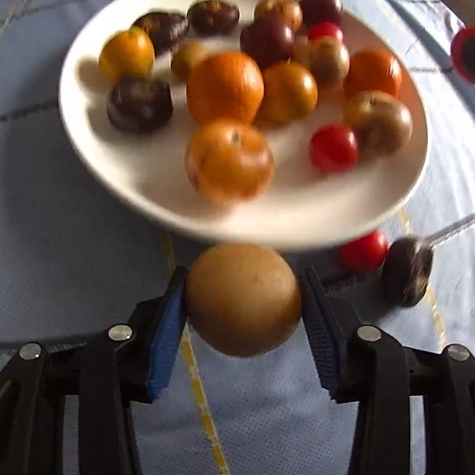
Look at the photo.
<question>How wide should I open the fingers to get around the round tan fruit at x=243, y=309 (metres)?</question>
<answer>approximately 0.042 m</answer>
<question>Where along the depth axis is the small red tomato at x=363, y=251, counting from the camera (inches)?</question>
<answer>approximately 6.2 in</answer>
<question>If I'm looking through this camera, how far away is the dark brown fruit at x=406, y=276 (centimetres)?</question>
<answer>approximately 14.5 cm</answer>
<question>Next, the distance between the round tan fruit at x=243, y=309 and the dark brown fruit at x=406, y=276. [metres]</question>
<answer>approximately 0.100 m</answer>
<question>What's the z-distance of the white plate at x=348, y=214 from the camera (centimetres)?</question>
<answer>approximately 16.3 cm</answer>
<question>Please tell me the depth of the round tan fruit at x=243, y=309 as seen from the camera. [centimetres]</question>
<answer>approximately 9.7 cm</answer>
